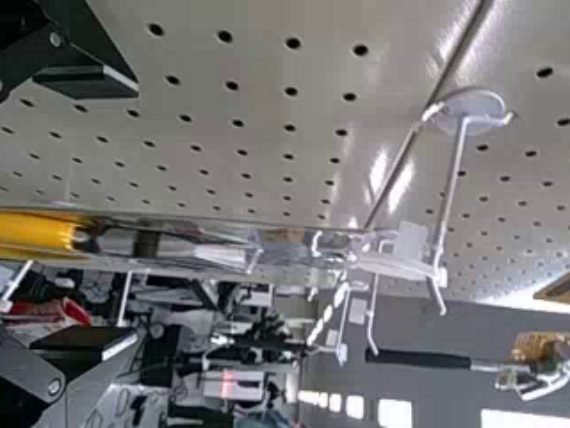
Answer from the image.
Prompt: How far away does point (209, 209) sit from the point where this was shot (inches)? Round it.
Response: 13 in

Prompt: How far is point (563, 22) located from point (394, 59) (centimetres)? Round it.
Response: 7 cm

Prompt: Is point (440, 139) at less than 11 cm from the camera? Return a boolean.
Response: false

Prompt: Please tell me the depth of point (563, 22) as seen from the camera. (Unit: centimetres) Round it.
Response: 14 cm

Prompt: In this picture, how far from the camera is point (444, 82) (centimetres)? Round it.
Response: 18 cm

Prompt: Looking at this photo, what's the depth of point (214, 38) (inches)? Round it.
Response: 7 in

